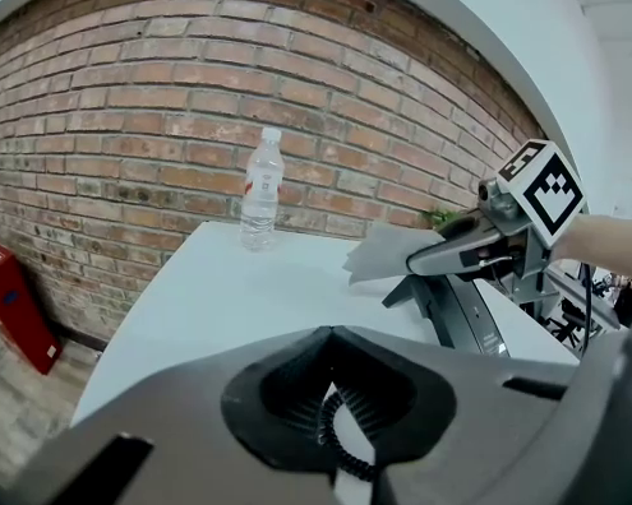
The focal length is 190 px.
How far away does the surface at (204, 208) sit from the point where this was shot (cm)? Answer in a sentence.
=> That's 43 centimeters.
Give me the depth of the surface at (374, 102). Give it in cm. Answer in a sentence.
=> The surface at (374, 102) sits about 38 centimeters away.
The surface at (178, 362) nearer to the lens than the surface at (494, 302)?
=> Yes
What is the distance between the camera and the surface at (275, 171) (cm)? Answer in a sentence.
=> It's 31 centimeters away.
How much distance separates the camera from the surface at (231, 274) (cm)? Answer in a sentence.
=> It's roughly 30 centimeters from the lens.
